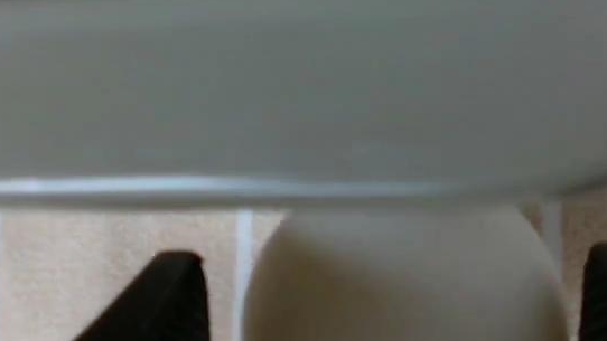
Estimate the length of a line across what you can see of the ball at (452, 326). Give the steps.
Physical size ≈ 3.7 cm
Edge pixels: (242, 326), (568, 326)
Size in the image = 568 - 242 = 326 px
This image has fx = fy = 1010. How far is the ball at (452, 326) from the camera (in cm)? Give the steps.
Depth = focal length · physical size / size in the image = 1010 · 3.7 / 326 = 11.5 cm
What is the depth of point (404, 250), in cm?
10.9
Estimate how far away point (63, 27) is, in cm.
6.5
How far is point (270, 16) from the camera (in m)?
0.060
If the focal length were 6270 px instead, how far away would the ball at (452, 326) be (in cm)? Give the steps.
Depth = focal length · physical size / size in the image = 6270 · 3.7 / 326 = 71.2 cm
